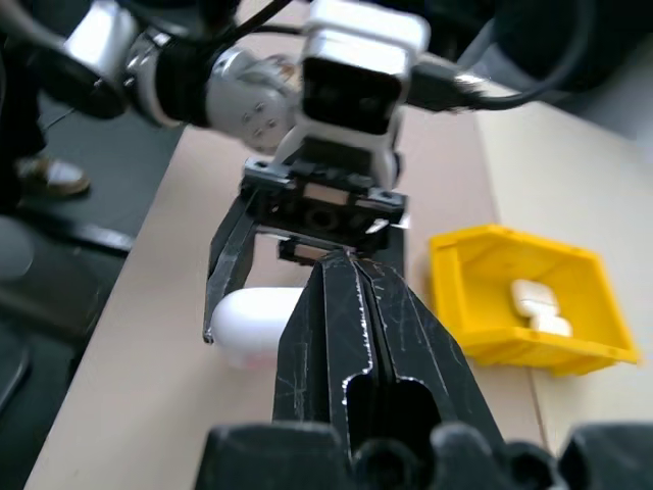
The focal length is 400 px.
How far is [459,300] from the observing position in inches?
13.39

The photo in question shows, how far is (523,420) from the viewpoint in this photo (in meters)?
0.356

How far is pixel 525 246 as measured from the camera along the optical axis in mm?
377

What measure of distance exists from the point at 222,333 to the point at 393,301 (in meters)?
0.054

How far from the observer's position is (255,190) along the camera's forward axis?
0.550 ft

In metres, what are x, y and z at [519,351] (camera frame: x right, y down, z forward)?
(0.161, 0.091, 0.328)

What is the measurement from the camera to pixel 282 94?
246 millimetres

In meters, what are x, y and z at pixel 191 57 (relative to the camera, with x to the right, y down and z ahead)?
(-0.080, -0.111, 0.245)

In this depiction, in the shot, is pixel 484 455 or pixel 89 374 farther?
pixel 89 374

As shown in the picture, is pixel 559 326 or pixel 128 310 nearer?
pixel 128 310

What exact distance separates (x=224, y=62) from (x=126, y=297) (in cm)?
18.2

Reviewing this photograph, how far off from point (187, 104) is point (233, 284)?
0.168 meters

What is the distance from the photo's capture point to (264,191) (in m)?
0.168

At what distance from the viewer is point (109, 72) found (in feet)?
0.834

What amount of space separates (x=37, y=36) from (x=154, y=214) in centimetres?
14.7

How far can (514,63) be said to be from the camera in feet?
2.901

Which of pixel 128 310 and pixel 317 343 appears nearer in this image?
pixel 317 343

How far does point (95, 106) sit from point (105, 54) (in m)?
0.036

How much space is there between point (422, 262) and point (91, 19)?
0.335 m

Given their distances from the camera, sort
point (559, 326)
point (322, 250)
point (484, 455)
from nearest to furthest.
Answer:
1. point (484, 455)
2. point (322, 250)
3. point (559, 326)

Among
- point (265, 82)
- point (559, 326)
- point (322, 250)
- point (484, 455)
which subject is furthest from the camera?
point (559, 326)

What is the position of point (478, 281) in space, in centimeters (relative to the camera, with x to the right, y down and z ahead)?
(16.0, 4.2, 41.4)

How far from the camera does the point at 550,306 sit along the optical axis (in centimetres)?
40.5
